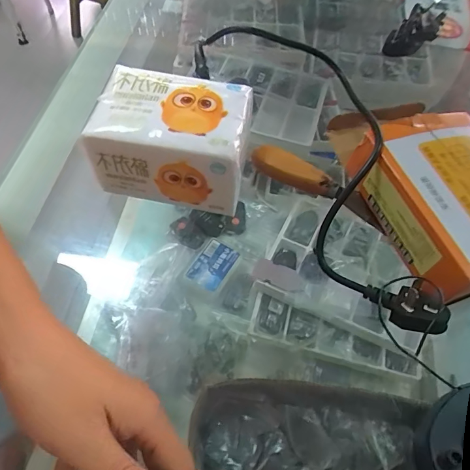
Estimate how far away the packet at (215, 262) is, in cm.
62.3
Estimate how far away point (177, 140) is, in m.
0.287
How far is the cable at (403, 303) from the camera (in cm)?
33.5
